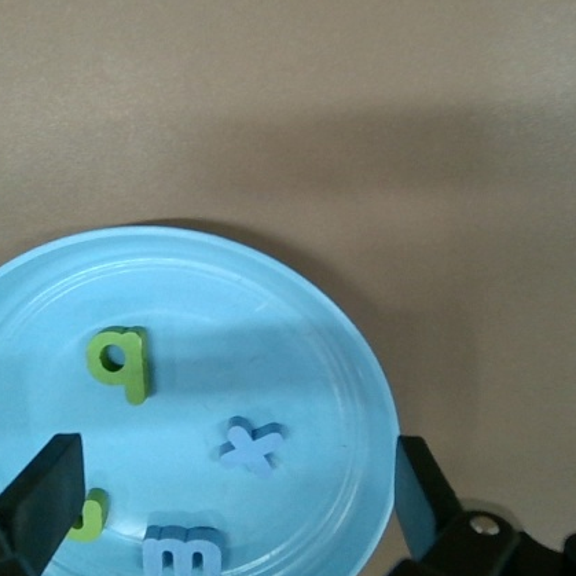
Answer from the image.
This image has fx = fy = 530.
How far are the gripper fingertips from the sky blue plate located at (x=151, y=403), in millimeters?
82 mm
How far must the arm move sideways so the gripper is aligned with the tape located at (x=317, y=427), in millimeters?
Tape not visible
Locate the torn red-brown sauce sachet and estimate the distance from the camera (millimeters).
No torn red-brown sauce sachet in view
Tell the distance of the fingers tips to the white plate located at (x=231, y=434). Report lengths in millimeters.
White plate not found
